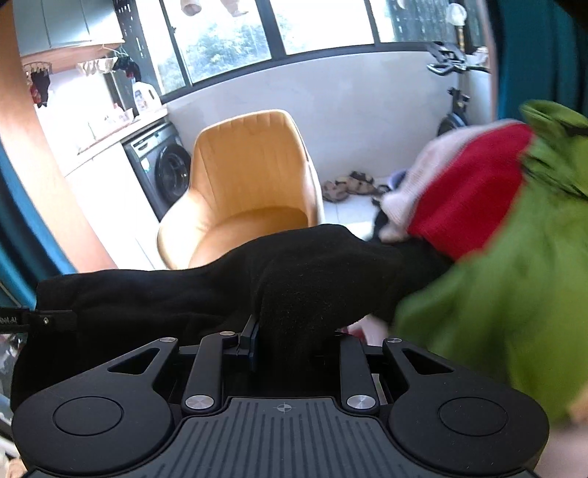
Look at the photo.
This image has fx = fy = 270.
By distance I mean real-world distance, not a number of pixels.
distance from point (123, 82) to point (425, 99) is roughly 8 feet
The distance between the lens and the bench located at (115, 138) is 5 feet.
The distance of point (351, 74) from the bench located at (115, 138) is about 6 feet.
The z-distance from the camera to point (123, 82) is 6 feet.
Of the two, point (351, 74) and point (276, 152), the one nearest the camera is point (276, 152).
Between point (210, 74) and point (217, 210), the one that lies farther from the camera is point (210, 74).
